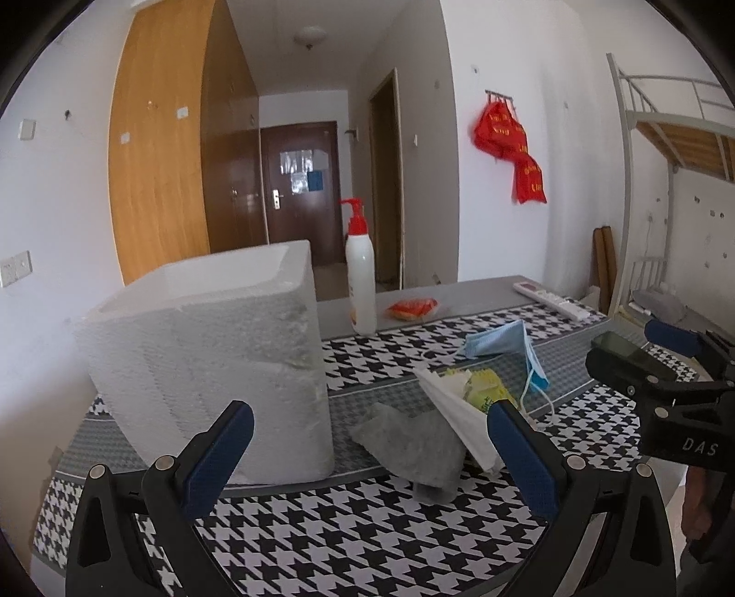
Input: Estimate the distance from the camera to the point at (x=543, y=197). Measure in m.
Output: 1.32 metres
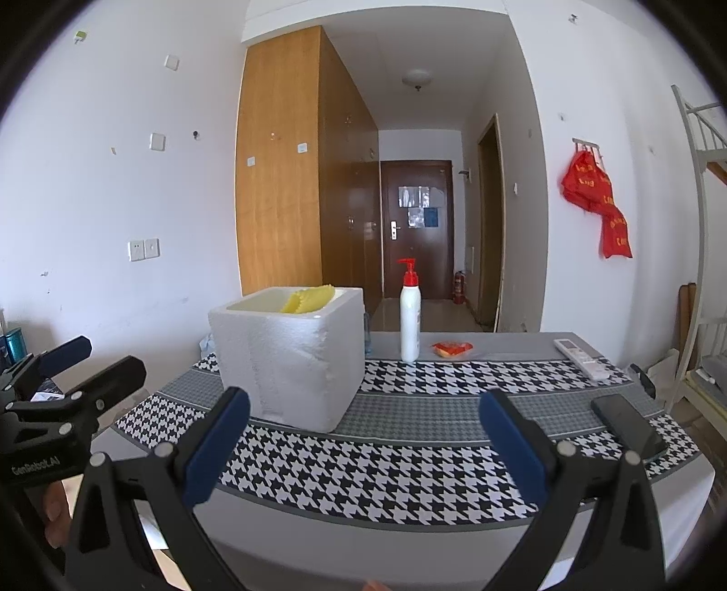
Input: Estimate the distance from the camera to the point at (x=277, y=449). Measure in m.
Output: 0.31 metres
